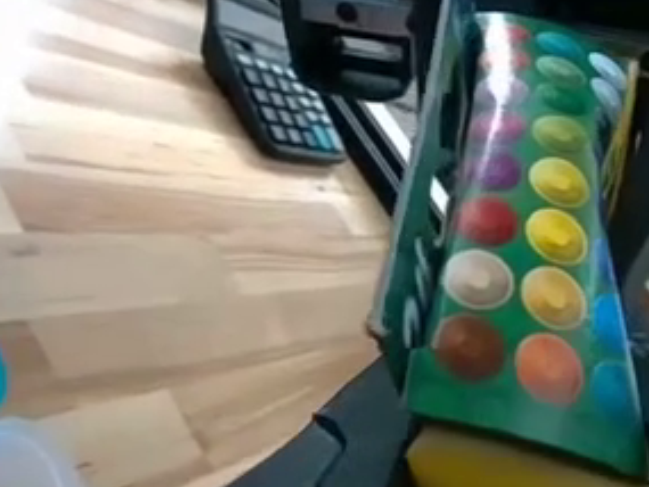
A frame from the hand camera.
**Which is farther away in this picture, the spot at pixel (169, 149) or the spot at pixel (199, 417)?**
the spot at pixel (169, 149)

**The spot at pixel (597, 17) is how far from the camera?**
~17.7cm

**Looking at this photo, is the spot at pixel (304, 133) farther from the camera than the spot at pixel (126, 340)? (yes/no)**
yes

**Looking at this photo, what's the depth of the spot at pixel (48, 449)?**
~28.3cm

**What's the z-distance of the spot at pixel (290, 130) from the camera?**
~60.4cm

